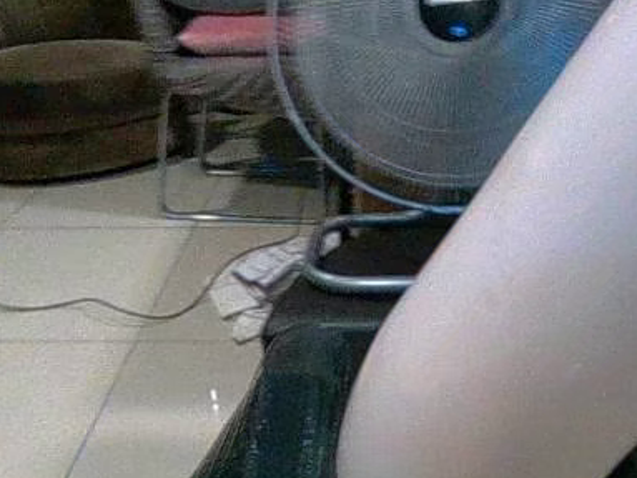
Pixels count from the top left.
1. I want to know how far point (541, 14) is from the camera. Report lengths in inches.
Estimated at 28.1 inches.
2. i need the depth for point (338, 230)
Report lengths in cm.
I'd estimate 93.0 centimeters.
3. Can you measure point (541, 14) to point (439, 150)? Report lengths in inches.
Straight line: 6.8 inches.
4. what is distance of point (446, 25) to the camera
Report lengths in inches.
About 28.3 inches.
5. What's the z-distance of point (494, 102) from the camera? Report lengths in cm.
Approximately 72.3 centimeters.
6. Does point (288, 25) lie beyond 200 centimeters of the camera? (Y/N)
N
